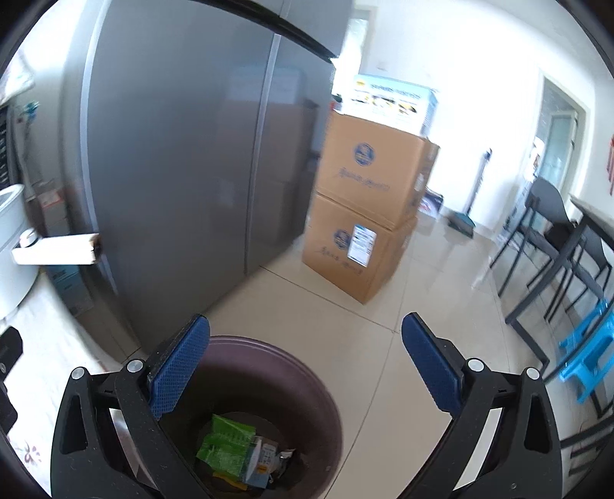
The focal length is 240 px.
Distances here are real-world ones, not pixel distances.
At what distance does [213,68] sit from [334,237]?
2.117 ft

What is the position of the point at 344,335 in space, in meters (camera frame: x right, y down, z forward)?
(0.116, 0.261, 0.689)

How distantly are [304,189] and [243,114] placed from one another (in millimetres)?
467

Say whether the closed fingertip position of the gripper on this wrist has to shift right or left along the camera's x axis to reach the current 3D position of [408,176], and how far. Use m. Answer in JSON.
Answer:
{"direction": "right", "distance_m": 0.284}

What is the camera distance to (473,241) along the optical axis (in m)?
1.68

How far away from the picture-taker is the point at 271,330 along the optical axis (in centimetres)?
65.9

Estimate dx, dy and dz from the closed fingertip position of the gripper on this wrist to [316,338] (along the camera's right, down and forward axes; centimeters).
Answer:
(2.6, 22.2, 53.5)

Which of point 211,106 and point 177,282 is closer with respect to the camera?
point 211,106

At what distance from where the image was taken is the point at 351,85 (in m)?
0.61

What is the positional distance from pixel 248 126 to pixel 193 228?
262 mm

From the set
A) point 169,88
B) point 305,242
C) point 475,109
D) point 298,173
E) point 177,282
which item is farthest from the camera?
point 475,109

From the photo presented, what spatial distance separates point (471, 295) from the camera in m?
0.99

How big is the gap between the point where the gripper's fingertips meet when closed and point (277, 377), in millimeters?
243

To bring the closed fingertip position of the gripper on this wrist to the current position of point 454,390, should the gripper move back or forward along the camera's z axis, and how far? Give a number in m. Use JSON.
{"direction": "back", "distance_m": 0.071}

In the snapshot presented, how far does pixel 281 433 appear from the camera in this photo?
402 mm

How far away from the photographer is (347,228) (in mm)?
776

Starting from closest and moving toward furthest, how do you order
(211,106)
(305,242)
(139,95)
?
(139,95), (211,106), (305,242)

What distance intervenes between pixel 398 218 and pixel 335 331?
393mm

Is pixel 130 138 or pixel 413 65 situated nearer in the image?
pixel 130 138

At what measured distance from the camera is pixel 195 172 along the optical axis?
407mm

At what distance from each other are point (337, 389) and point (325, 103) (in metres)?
0.92

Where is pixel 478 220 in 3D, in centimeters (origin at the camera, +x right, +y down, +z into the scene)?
(168.3, -29.7, 186.7)

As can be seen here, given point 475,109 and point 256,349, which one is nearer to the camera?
point 256,349

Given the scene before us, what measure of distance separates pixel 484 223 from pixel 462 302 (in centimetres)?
146.3

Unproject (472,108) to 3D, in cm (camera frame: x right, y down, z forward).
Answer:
(151.6, -130.2, 147.5)

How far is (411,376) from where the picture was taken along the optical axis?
58.7cm

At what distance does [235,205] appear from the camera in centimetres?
56.8
